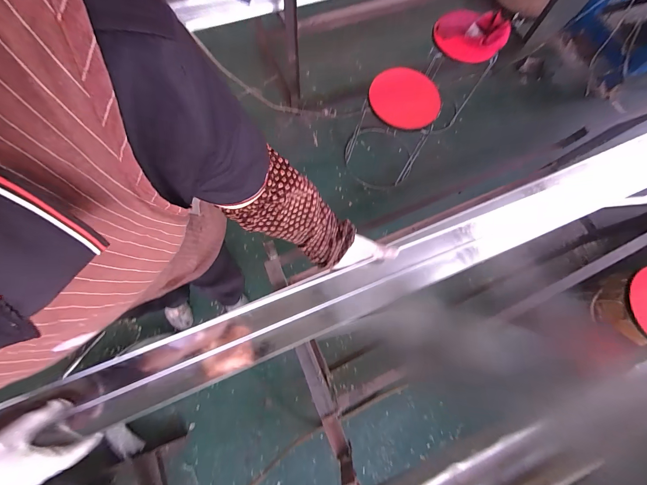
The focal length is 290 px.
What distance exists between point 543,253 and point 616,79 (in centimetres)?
120.6

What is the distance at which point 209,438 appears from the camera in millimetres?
1152

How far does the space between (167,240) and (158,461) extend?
1290 mm

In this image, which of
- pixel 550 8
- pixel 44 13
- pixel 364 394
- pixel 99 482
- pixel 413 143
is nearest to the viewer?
pixel 44 13

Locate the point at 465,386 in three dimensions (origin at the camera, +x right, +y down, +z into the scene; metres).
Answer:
(0.599, 0.605, 1.212)

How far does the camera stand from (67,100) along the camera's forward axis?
0.129 m

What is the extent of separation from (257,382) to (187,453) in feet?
1.173

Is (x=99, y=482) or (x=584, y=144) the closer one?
(x=99, y=482)

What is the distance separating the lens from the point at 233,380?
1203mm

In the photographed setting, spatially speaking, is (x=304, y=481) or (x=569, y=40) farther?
(x=569, y=40)

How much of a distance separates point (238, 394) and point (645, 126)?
1.844m

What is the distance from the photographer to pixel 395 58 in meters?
1.558

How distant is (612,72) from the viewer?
1.624m

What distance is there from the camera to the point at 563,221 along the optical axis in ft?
2.496

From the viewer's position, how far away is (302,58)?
1514mm

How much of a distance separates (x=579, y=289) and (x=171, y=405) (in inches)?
66.15

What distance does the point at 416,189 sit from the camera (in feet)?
4.702

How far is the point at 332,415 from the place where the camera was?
69.1 centimetres

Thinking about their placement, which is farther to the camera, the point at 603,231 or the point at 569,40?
the point at 569,40

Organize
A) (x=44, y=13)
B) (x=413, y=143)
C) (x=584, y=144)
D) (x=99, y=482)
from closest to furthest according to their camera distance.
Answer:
(x=44, y=13), (x=99, y=482), (x=584, y=144), (x=413, y=143)

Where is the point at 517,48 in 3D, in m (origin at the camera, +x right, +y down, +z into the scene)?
(1.121, -1.116, 1.664)

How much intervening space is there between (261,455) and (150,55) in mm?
1375

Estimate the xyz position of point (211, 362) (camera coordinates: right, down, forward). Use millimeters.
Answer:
(-321, 344, 834)
